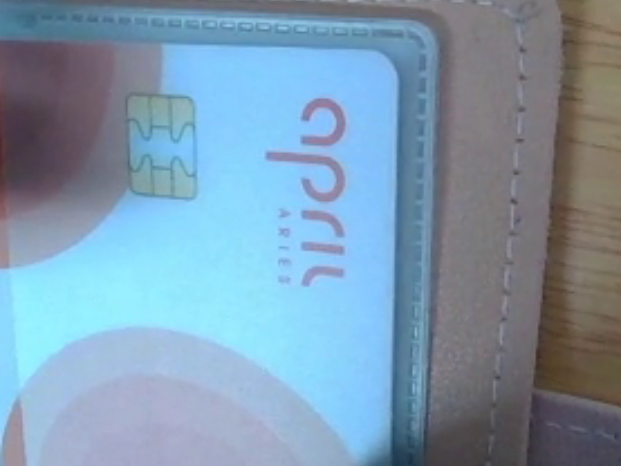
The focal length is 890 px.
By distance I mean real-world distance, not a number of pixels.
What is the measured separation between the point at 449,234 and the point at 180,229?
0.03 m

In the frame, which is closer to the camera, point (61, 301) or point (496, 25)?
point (496, 25)

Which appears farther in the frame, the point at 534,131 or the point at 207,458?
the point at 207,458

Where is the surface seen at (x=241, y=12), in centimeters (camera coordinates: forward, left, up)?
(9.3, 0.7, 2.3)

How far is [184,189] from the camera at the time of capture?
97 millimetres

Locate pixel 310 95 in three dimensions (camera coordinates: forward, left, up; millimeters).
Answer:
(88, 0, 14)

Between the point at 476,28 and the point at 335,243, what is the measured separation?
0.03m

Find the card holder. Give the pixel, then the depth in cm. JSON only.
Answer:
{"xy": [532, 254], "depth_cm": 8.4}

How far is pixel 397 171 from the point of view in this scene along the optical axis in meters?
0.09

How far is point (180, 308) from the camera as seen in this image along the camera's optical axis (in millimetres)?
100

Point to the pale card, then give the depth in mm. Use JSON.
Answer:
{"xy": [207, 254], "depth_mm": 97}

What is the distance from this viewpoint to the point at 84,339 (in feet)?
0.35

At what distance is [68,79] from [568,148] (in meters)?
0.06

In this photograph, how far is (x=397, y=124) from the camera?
0.09m

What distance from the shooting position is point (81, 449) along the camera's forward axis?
0.11m

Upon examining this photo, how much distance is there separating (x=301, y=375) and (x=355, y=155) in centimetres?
2.5

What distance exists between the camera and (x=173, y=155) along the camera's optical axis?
3.80 inches

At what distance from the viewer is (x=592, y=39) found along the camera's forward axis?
0.08m
